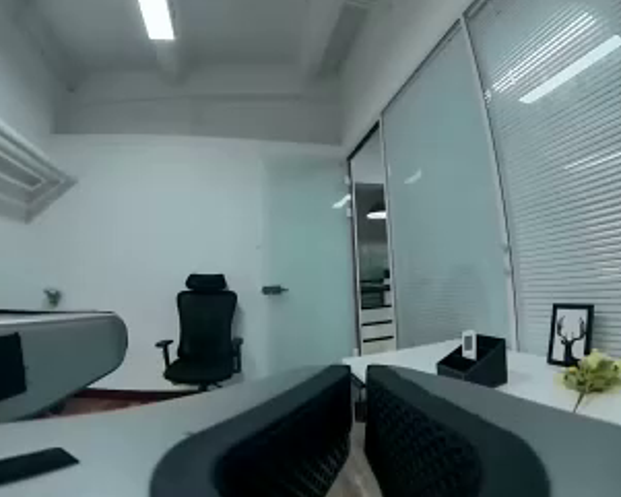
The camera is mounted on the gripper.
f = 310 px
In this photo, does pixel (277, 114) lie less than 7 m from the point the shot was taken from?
yes
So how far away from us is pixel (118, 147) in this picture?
about 2.86 m
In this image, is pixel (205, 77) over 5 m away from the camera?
no
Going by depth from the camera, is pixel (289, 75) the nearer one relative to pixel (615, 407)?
no
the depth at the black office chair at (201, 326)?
about 2.69 m
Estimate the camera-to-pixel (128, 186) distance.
about 2.85 m
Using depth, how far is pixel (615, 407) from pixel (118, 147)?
about 3.80 m
